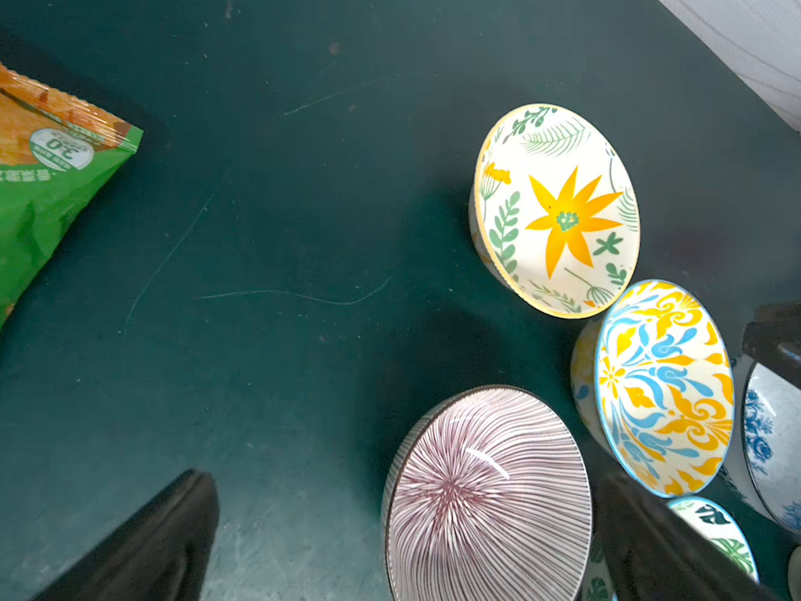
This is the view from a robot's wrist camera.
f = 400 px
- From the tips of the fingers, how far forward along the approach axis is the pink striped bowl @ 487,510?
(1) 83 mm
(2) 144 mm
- 1
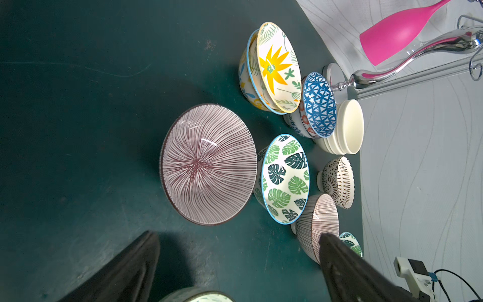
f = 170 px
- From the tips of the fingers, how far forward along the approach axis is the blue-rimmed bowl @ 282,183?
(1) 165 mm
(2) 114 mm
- 1
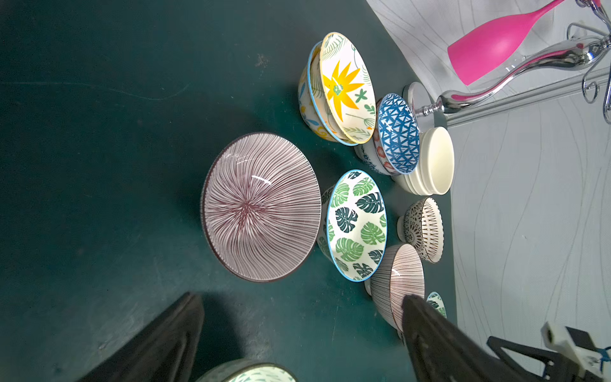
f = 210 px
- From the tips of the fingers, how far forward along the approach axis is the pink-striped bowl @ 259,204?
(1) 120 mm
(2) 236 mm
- 1
